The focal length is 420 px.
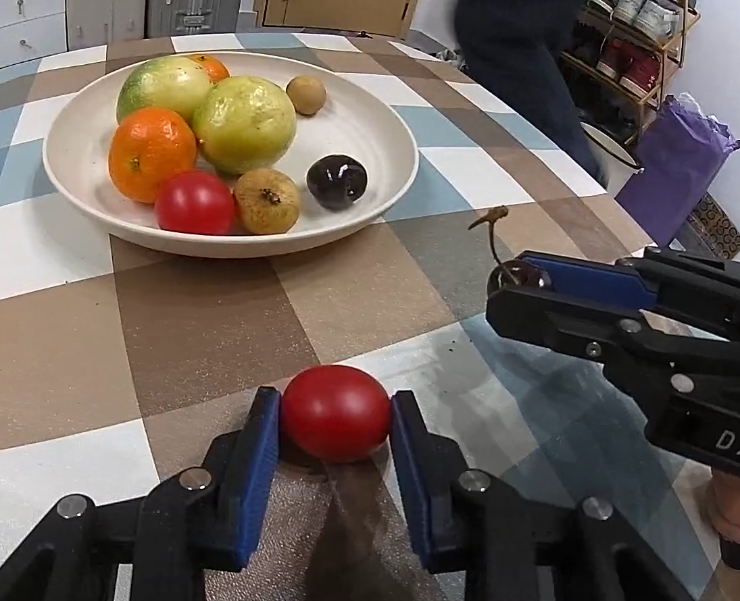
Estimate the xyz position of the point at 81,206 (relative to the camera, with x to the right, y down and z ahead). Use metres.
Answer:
(-0.120, -0.039, 0.141)

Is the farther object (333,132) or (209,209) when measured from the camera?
(333,132)

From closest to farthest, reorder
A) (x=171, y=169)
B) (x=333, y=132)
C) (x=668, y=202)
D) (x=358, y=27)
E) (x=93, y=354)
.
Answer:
1. (x=93, y=354)
2. (x=171, y=169)
3. (x=333, y=132)
4. (x=668, y=202)
5. (x=358, y=27)

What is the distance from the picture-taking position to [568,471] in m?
0.166

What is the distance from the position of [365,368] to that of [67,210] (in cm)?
17.8

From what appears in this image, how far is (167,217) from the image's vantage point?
160mm

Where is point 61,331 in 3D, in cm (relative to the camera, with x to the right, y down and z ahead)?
(-12.8, 1.3, 13.8)

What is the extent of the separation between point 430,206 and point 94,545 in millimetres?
250

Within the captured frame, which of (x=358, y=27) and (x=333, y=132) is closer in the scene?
(x=333, y=132)

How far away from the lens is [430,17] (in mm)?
2213

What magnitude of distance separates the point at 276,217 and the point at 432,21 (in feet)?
8.921

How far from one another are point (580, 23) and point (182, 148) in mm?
1871

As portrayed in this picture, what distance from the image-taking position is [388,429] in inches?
4.95

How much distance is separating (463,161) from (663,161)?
4.306 feet

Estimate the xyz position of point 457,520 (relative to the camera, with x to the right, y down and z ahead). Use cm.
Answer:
(1.8, 4.3, 7.2)

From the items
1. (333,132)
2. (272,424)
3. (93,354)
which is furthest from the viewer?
(333,132)

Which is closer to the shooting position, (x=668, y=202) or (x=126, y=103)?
(x=126, y=103)

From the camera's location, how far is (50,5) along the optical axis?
891mm

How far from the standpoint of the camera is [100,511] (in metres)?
0.065

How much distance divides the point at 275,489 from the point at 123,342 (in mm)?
84

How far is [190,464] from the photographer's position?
12.7cm

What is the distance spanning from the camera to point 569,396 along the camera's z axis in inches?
7.67

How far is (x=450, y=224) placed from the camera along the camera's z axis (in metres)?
0.256
